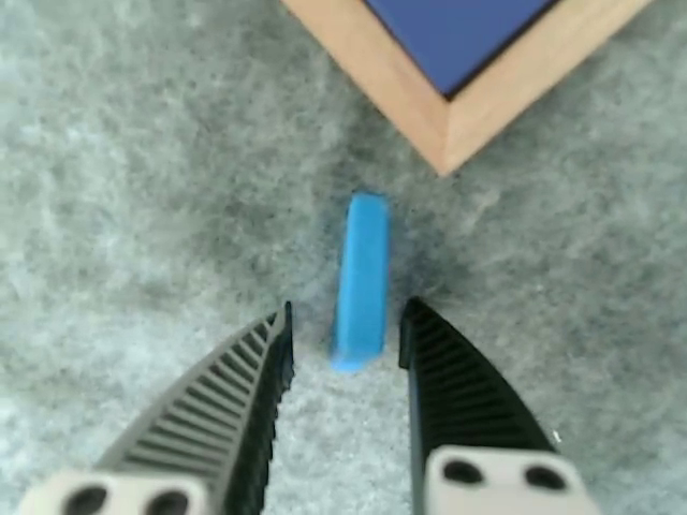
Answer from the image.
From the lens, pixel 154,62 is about 10 cm away.
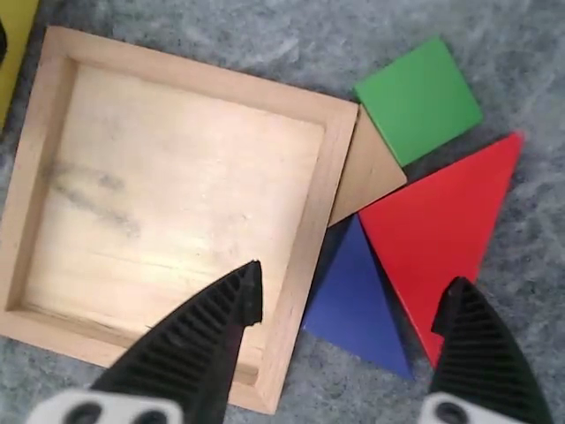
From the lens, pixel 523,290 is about 16 cm away.
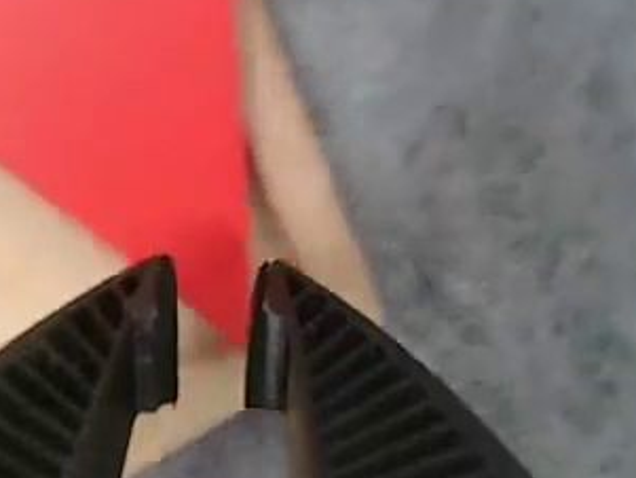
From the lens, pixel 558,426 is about 20 cm away.
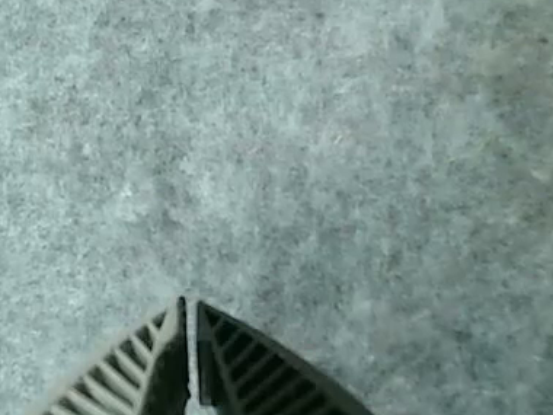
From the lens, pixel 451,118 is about 15 cm away.
